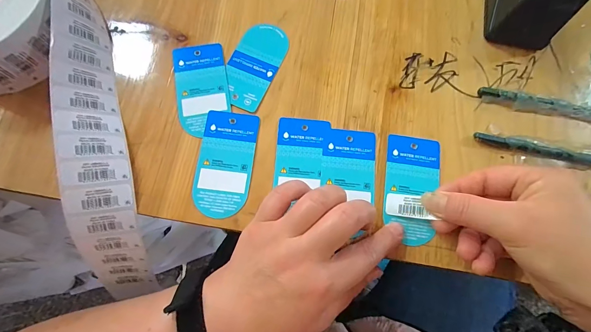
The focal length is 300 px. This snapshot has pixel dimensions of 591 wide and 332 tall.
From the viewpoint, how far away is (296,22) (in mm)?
302

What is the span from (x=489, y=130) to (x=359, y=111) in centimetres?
11.9

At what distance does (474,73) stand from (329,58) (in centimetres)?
14.2

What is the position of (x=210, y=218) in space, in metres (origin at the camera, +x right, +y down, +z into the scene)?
(-0.070, 0.043, 0.250)

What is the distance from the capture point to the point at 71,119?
0.780ft

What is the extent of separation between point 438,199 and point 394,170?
0.045m

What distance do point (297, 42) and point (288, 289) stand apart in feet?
0.736

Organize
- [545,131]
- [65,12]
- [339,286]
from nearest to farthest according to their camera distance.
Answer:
[339,286] < [65,12] < [545,131]

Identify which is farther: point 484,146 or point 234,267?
point 484,146

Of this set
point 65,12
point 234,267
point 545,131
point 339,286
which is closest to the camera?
point 339,286

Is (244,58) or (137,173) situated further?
(244,58)

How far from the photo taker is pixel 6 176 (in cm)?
41.9

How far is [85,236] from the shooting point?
0.242 meters

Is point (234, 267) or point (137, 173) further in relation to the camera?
point (137, 173)

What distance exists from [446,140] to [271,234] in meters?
0.178

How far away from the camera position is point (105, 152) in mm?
244

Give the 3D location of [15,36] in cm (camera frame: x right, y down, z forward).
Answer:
(-22.2, -10.3, 24.0)

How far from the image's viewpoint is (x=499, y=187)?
0.223 m

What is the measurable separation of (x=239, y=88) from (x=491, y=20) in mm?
256

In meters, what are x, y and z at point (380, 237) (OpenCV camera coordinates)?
(0.066, 0.055, 0.233)

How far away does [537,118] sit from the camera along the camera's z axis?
0.282 metres

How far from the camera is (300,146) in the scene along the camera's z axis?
10.51 inches

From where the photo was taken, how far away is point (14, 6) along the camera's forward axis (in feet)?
0.800
